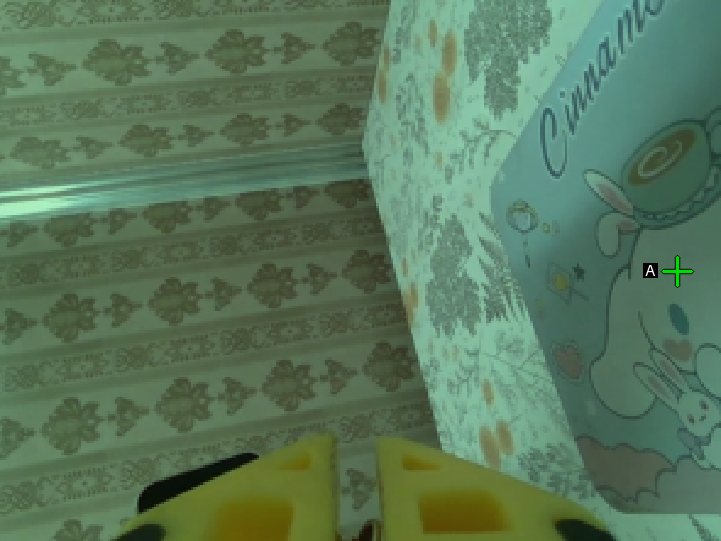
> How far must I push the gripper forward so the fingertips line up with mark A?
~4.8 cm
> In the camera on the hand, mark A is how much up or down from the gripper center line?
1.2 cm up
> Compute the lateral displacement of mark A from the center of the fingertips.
8.1 cm to the right
